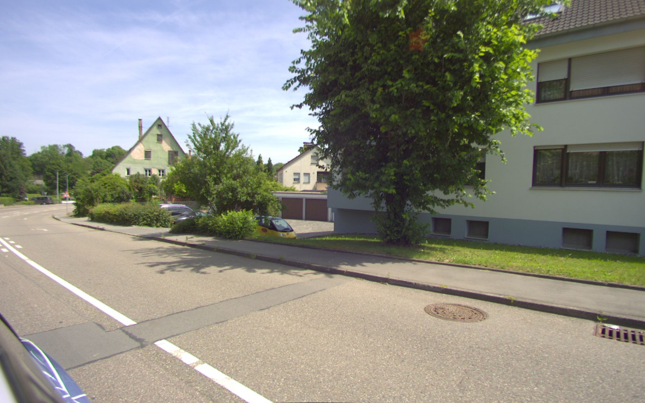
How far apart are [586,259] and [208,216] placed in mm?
11864

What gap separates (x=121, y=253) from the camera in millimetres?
8567

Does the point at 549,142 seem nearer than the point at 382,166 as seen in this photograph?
No

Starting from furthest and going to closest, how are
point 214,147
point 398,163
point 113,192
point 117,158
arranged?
point 117,158 → point 113,192 → point 214,147 → point 398,163

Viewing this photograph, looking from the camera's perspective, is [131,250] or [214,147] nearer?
[131,250]

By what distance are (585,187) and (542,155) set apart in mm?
1625

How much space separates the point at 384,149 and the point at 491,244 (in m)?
3.97

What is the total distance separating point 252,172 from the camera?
581 inches

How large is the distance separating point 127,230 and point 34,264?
28.1ft

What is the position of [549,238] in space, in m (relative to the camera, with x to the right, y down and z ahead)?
(7.39, 1.18, 10.71)

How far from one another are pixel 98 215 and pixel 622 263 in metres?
29.9

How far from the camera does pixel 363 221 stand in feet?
49.2

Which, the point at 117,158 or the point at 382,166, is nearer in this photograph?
the point at 382,166

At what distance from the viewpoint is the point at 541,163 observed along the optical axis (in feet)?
36.8

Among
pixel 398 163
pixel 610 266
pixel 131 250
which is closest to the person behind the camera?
pixel 610 266

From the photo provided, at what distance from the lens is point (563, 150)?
10825 millimetres

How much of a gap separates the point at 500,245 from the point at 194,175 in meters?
11.2

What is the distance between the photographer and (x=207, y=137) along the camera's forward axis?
13.6 meters

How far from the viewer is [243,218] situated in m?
12.1

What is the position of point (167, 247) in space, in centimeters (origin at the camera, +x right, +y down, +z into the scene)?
(-431, 132, 959)

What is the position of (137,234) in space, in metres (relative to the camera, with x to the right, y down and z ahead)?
(-7.35, 1.36, 13.66)

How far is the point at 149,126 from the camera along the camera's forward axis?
44.6 metres

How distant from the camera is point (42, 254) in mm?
8498
